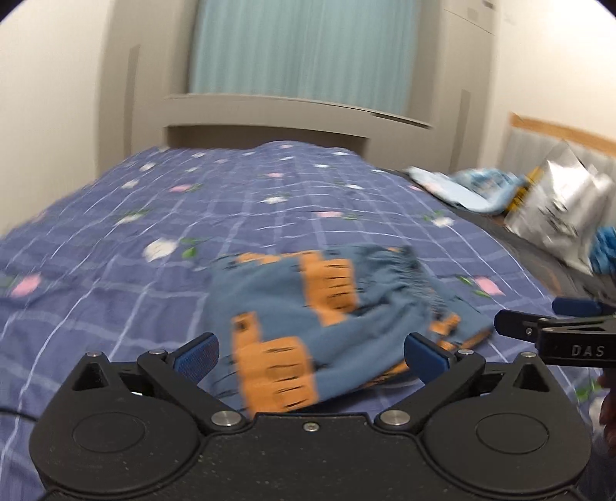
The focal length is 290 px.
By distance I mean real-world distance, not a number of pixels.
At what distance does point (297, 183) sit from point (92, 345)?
596mm

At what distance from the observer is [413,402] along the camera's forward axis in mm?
67

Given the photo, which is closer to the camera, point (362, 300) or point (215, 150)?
point (362, 300)

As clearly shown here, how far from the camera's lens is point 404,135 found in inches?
71.93

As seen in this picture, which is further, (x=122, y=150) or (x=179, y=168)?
(x=122, y=150)

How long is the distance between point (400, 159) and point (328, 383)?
2.045 metres

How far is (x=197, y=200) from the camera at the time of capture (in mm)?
526

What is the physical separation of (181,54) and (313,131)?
1.167 m

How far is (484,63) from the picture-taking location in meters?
1.562

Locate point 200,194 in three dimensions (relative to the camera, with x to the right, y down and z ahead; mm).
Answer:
(-237, -155, 566)

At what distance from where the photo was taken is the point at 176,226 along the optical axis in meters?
0.400

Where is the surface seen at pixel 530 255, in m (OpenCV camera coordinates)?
(0.566, -0.031, 0.592)

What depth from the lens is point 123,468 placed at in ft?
0.120

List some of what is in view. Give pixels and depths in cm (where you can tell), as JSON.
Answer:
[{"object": "pants", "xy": [327, 320]}, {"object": "grey headboard", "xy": [293, 120], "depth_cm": 168.2}, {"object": "teal curtain", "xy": [304, 46], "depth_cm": 177.6}, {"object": "silver bag", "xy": [558, 208]}, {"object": "purple checked bedspread", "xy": [154, 216], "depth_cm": 42.8}]

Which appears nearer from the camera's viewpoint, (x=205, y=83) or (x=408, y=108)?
(x=205, y=83)

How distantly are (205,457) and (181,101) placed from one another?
1.979 meters

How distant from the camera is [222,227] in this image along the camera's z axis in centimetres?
41.9

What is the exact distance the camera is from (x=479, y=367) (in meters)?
0.080
